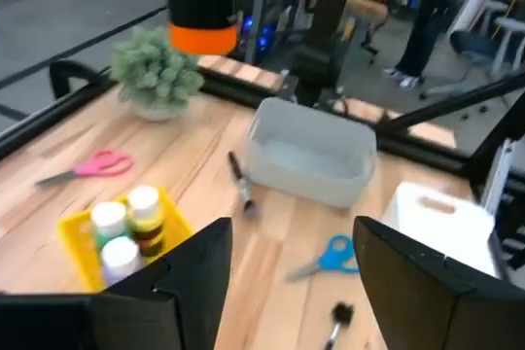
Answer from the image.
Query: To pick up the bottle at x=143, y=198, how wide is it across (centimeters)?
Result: 3.2 centimeters
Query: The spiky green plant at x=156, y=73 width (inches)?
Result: 5.1 inches
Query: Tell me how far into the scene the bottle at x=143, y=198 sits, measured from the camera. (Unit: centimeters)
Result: 30.4 centimeters
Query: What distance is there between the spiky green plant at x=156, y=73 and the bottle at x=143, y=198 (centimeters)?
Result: 24.5 centimeters
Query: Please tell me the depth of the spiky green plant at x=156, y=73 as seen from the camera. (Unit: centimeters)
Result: 46.8 centimeters
